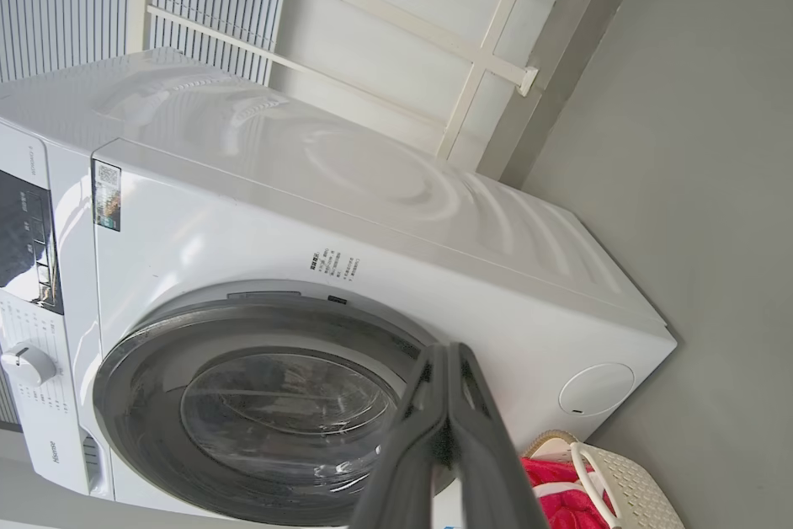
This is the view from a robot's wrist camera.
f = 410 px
Ignore everything else; how wide is the white knob in centimetres? Answer in a sentence.
I'd estimate 5.2 cm.
I want to know how far the white knob is from the camera. Answer in centimetres. Answer in a sentence.
It's 47.8 cm away.
In this picture, how far from the camera is the dark control panel in centimetres? Tell me briefly.
Close to 40.4 cm.
For the log: distance between the white knob and the dark control panel in centimetres? Answer in a sentence.
I'd say 17.9 cm.
